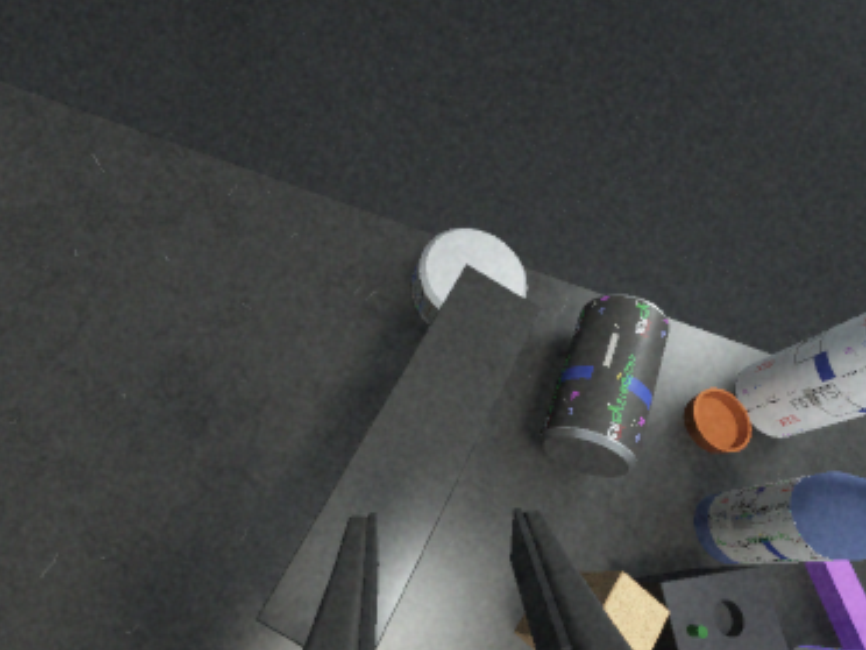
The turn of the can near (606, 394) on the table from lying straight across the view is 67°.
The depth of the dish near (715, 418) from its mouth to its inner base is 1.1 centimeters.
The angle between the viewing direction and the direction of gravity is 30°.
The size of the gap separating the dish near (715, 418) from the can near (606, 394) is 5.4 centimeters.
